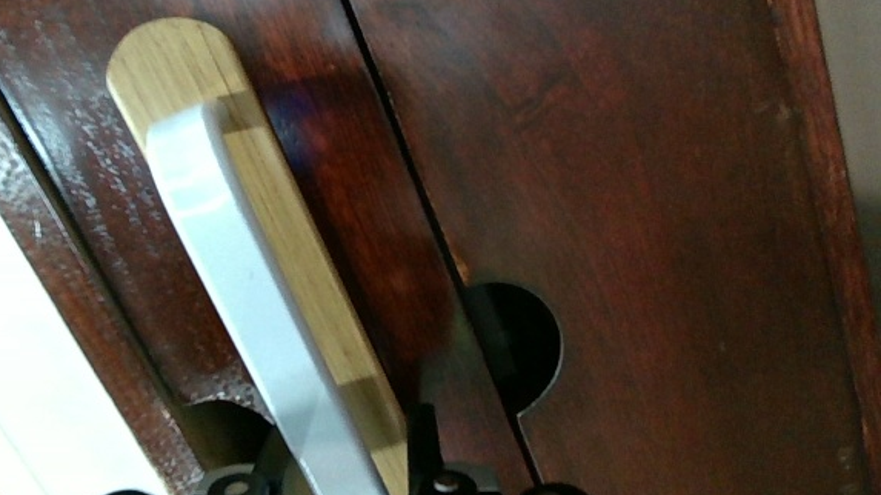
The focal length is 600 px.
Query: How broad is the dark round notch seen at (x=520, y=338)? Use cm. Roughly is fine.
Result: That'd be about 2cm.
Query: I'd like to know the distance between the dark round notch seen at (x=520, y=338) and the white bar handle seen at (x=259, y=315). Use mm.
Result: Straight line: 77mm.
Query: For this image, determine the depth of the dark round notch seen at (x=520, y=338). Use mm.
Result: 162mm or so.
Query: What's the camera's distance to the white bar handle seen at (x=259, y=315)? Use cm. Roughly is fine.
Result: Maybe 12cm.
